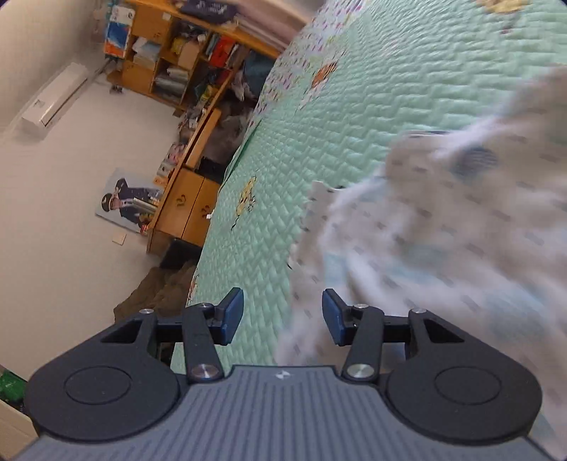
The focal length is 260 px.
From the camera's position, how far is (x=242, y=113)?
6.800 feet

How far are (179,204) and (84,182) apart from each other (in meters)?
0.95

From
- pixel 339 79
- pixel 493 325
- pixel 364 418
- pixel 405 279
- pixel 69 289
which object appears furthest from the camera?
pixel 69 289

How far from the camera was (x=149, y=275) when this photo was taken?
1.55m

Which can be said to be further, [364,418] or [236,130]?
[236,130]

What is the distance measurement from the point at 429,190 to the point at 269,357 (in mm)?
236

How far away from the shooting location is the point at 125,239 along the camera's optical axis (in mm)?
1644

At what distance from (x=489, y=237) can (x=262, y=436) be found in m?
0.14

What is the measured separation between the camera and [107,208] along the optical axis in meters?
1.61

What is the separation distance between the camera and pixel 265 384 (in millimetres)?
53

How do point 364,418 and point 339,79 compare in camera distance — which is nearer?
point 364,418

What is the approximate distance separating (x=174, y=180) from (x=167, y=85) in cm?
123.0

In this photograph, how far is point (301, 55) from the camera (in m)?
0.83

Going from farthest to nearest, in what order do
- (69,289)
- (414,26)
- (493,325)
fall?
1. (69,289)
2. (414,26)
3. (493,325)

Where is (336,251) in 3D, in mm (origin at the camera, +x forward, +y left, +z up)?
(219, -44, -18)

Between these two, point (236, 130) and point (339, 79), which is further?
point (236, 130)

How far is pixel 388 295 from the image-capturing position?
15.6 cm

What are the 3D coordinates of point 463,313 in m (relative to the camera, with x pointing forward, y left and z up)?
(0.112, -0.096, -0.044)

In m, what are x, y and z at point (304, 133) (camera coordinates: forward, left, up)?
(0.455, -0.036, 0.174)

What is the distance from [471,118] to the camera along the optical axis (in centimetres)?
15.0

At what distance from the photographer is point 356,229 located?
208mm

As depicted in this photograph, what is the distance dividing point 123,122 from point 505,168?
8.279ft

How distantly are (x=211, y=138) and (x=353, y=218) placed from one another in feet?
7.08
